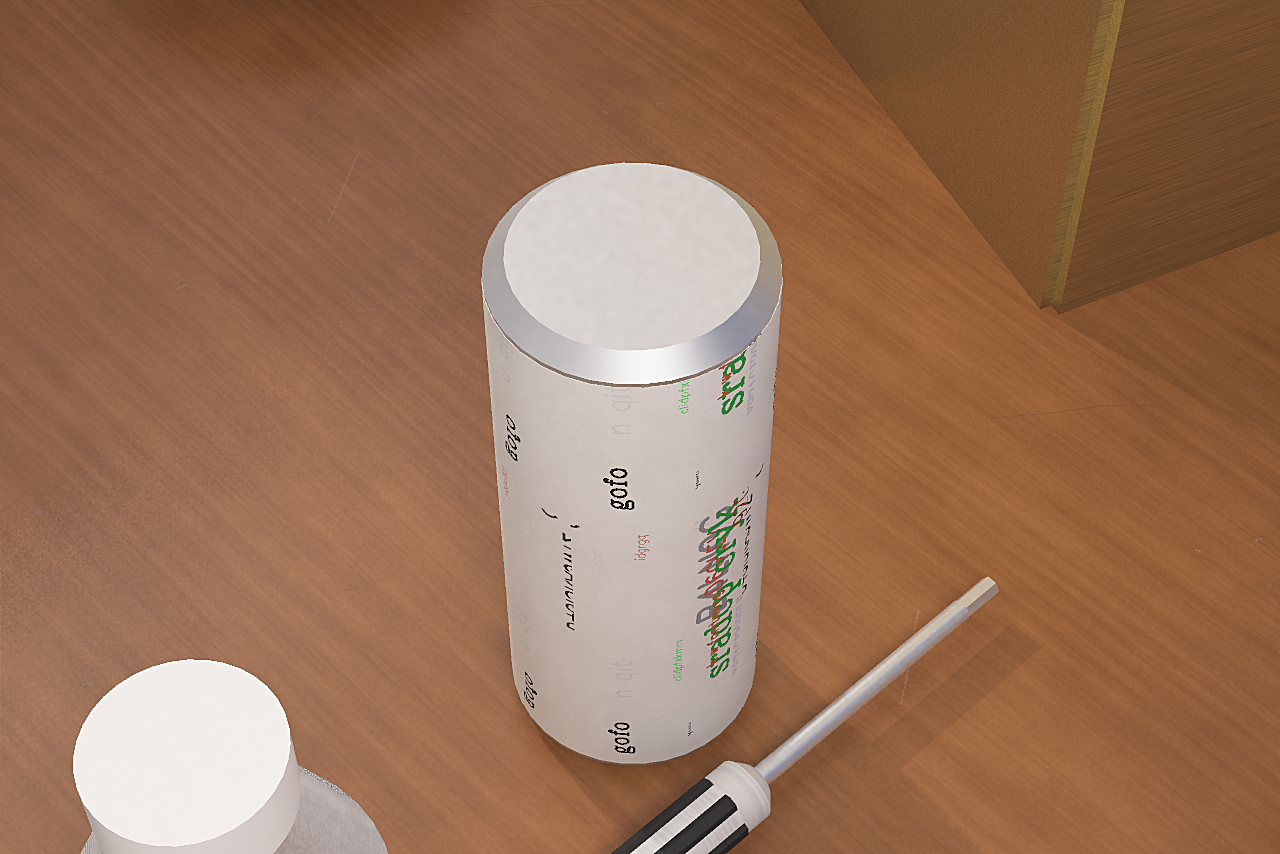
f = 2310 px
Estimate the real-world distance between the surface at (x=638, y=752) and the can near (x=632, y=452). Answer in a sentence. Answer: My estimate is 10.2 centimetres.
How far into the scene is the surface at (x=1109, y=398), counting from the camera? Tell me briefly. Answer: About 55.7 centimetres.
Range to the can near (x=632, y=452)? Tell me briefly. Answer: Roughly 40.5 centimetres.
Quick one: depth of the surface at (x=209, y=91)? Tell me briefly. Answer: 62.5 centimetres or so.
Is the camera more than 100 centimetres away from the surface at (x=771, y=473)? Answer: No
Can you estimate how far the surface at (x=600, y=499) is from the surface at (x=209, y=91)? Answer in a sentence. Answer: My estimate is 25.7 centimetres.
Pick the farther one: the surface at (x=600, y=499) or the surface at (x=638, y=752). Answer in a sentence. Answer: The surface at (x=638, y=752) is the more distant one.
